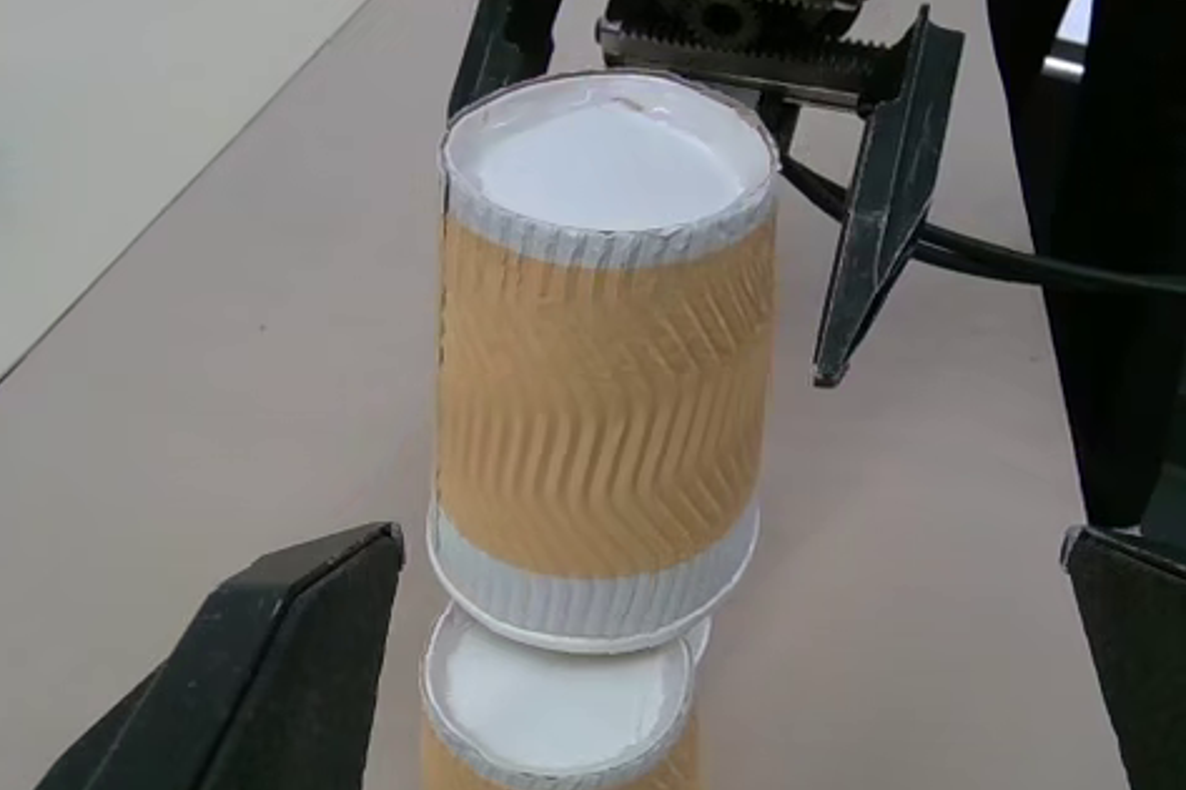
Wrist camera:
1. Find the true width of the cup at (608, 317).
Roughly 1.9 in.
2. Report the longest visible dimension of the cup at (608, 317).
Roughly 3.7 in.
